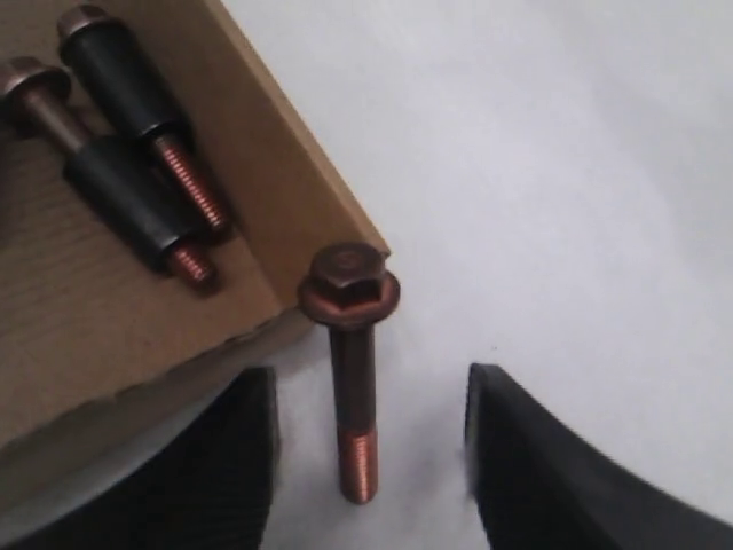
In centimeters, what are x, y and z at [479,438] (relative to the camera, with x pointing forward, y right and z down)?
(11.3, 2.2, 3.7)

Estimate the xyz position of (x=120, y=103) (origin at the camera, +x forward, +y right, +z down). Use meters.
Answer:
(0.155, -0.067, -0.040)

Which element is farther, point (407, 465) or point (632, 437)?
point (632, 437)

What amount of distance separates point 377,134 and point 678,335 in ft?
0.474

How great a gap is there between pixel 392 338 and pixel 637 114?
19.3 centimetres

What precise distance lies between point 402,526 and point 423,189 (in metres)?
0.111

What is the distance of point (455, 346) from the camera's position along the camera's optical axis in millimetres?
184

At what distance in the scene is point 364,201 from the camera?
0.636 ft

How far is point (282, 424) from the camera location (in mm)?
152

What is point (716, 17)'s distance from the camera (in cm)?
36.9

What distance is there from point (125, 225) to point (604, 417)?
165 millimetres

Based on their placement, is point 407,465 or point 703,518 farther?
point 407,465

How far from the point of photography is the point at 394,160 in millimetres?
208

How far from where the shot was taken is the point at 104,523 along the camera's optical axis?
0.217 ft

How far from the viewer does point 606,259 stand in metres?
0.231

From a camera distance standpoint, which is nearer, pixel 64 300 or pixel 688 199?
pixel 64 300

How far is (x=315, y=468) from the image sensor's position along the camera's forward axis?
0.151 m

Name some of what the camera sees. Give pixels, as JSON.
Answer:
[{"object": "bolt", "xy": [354, 378]}, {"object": "box", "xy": [274, 173]}]
